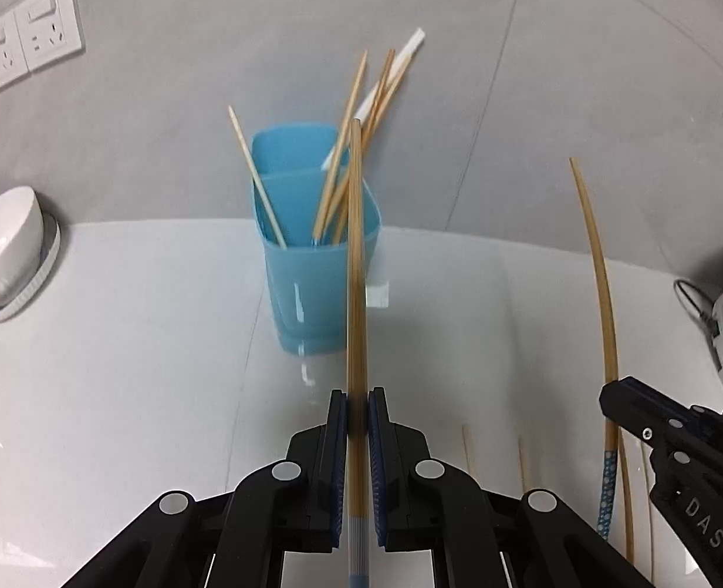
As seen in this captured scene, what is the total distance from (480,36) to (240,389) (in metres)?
0.354

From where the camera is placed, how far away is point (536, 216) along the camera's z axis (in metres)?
0.381

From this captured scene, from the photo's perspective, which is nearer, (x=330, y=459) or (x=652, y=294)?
(x=330, y=459)

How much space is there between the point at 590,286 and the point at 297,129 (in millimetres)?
385

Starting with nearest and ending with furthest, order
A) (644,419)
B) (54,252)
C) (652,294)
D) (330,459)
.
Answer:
1. (330,459)
2. (644,419)
3. (54,252)
4. (652,294)

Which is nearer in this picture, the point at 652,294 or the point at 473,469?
the point at 473,469

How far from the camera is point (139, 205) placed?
368 mm

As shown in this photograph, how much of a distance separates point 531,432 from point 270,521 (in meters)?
0.292

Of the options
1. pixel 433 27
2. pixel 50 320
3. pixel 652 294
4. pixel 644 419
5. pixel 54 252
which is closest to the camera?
pixel 644 419

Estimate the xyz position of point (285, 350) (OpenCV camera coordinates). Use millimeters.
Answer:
(-66, 49, 308)

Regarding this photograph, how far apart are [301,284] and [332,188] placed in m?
0.080

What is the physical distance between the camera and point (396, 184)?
358 mm

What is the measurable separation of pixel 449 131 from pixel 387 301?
17.5cm

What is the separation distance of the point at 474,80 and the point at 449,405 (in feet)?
0.923

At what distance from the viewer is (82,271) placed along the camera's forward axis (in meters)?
0.336

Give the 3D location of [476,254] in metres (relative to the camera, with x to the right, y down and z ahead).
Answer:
(0.132, -0.046, 0.400)

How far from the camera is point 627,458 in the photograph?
0.867ft

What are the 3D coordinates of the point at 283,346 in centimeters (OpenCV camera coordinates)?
(-6.8, 4.5, 30.6)

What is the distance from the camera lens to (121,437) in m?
0.240

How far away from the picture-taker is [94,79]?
0.752 ft

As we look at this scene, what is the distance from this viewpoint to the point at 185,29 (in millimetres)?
213

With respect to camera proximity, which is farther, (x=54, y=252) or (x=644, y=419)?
(x=54, y=252)

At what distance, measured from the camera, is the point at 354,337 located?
13.0 cm
